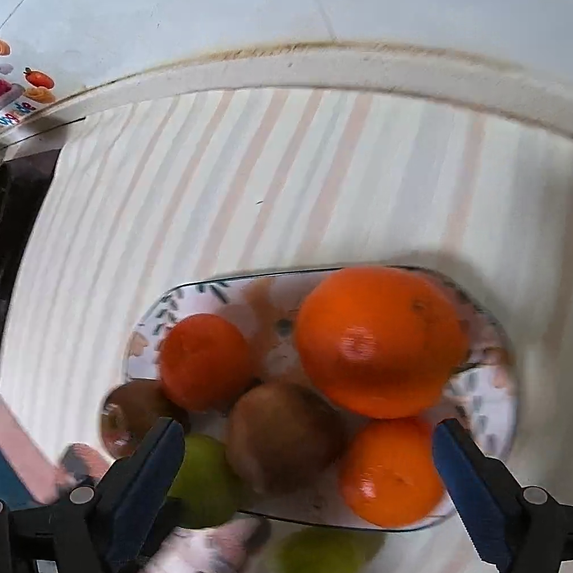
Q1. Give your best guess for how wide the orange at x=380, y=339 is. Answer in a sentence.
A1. For the orange at x=380, y=339, the width is 7.4 cm.

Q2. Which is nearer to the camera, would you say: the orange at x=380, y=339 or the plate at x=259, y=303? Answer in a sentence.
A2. Comparing the orange at x=380, y=339 and the plate at x=259, y=303, the smaller distance from the camera belongs to the orange.

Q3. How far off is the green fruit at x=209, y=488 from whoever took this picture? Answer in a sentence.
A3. From where the picture was taken, the green fruit at x=209, y=488 is about 17.9 cm away.

